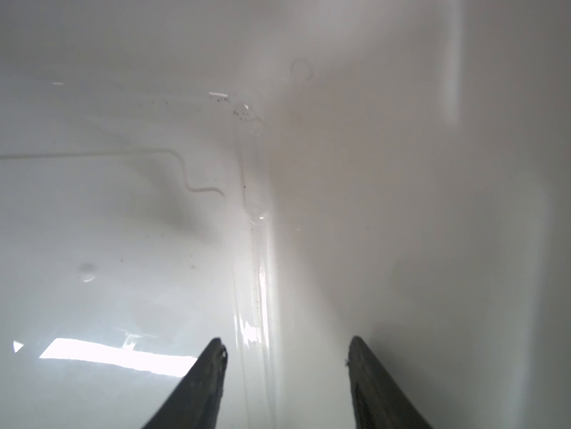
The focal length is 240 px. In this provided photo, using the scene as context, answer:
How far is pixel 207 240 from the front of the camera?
0.456 feet

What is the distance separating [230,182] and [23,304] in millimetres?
104

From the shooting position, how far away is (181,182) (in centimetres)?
12.8

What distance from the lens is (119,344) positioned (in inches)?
4.95

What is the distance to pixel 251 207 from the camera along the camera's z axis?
0.148m

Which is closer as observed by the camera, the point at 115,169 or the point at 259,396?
the point at 115,169

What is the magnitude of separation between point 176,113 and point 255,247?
0.272 feet

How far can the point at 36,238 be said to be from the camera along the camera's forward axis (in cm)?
10.4

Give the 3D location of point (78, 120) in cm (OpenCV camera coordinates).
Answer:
(-9.0, -3.8, 10.4)

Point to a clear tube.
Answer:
(257, 259)

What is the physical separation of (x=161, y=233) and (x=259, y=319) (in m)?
0.082

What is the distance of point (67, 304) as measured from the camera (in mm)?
112

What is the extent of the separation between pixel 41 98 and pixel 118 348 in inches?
4.48

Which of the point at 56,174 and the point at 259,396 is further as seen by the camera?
the point at 259,396

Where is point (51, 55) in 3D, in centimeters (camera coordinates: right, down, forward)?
(-9.5, -6.0, 9.7)

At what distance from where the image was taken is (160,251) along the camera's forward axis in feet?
0.420

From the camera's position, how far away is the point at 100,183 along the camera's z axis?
11.1 centimetres
